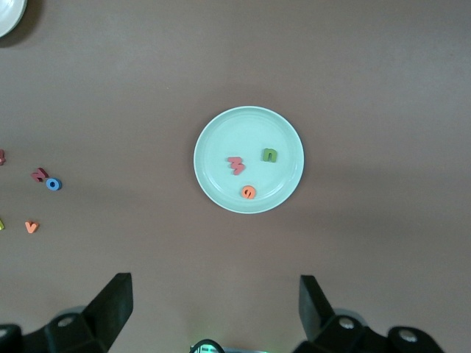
Q: Would the plate at [251, 134] go between two walls 130 mm apart? (yes/no)
A: no
Q: How far off is the plate at [251, 134] from whoever took this picture?
A: Close to 519 mm.
